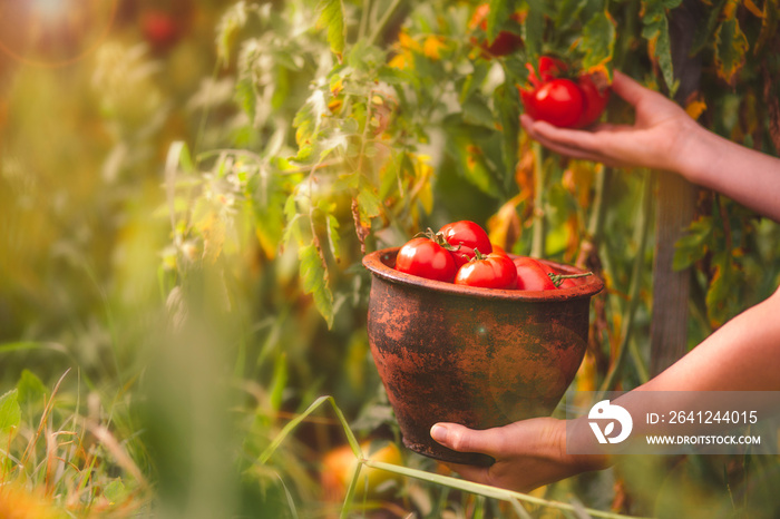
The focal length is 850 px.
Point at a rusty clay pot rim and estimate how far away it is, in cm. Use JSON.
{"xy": [477, 292], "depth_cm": 76.3}
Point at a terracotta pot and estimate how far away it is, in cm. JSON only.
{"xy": [473, 351], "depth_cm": 78.8}
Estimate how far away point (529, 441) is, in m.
0.805
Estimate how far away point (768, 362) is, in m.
0.748
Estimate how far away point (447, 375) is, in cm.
80.4
